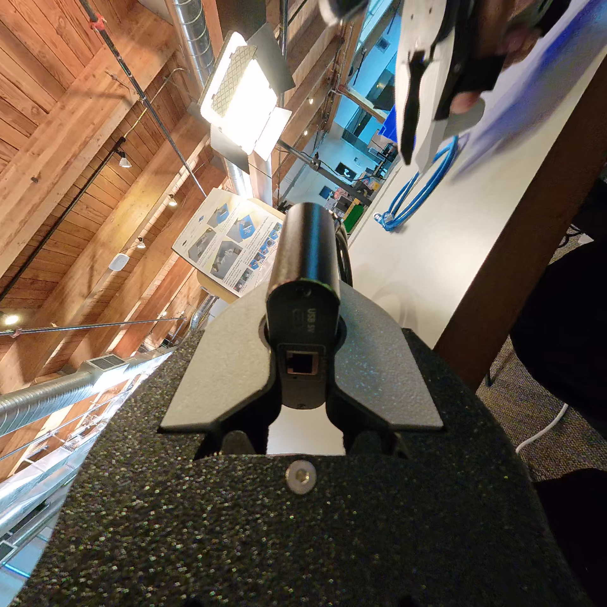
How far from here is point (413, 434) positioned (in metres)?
0.06

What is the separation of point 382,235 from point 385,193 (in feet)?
1.19

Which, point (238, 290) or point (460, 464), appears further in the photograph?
point (238, 290)

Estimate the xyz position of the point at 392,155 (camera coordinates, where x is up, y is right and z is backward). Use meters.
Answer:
(2.747, 1.654, -4.733)

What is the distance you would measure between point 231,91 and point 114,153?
3.23 m

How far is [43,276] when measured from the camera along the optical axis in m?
3.01

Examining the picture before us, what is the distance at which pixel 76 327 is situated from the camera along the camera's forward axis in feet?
9.94

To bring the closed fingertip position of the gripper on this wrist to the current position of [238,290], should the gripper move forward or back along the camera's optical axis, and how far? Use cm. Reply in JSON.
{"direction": "forward", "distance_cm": 67.3}

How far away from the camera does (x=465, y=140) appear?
299 mm

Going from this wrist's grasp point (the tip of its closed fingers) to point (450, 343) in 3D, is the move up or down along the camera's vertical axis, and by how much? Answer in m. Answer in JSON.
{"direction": "down", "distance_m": 0.030}

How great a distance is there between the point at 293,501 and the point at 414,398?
4.0 centimetres

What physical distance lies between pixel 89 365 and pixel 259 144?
4399 millimetres

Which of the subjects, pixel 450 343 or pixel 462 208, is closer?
pixel 450 343

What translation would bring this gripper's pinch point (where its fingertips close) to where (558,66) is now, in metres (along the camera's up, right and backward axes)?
(0.167, 0.191, -0.047)

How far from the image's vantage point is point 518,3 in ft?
0.60

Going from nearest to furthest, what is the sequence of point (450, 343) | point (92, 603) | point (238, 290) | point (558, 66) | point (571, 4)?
point (92, 603) < point (450, 343) < point (558, 66) < point (571, 4) < point (238, 290)

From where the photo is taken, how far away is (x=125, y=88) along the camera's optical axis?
2230 millimetres

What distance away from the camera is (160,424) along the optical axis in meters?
0.06

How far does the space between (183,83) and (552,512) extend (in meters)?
4.45

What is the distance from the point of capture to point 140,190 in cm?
339.2

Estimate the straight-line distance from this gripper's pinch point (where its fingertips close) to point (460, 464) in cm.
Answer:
10.5

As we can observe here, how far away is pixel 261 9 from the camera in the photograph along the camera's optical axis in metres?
2.09

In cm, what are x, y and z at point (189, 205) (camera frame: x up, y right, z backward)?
(176.2, -206.5, -460.1)

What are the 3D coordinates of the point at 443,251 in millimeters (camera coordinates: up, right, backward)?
(38, 101, -184)

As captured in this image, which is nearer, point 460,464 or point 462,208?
point 460,464

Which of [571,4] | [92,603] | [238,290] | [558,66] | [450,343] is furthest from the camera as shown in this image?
[238,290]

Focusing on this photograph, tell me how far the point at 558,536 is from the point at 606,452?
812 millimetres
